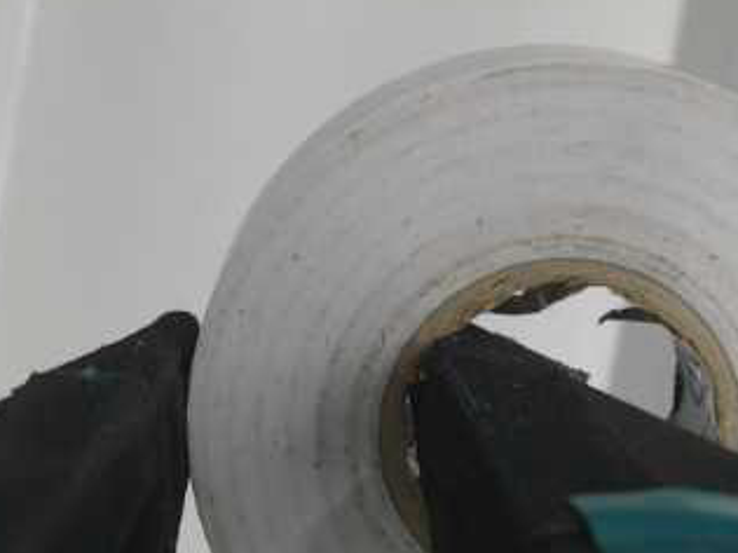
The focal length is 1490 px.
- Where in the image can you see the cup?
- This photo doesn't show any cup.
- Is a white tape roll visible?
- Yep.
